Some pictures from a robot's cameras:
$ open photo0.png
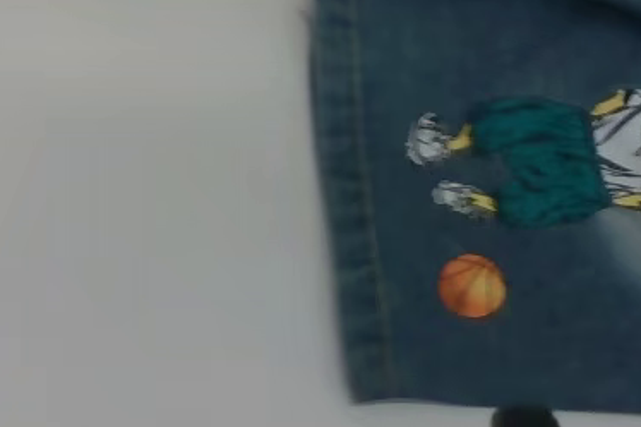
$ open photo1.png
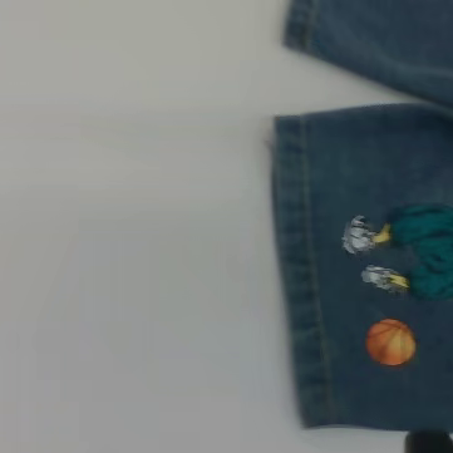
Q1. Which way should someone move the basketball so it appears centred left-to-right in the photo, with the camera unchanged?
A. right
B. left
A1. B

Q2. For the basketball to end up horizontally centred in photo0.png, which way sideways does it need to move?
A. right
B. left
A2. B

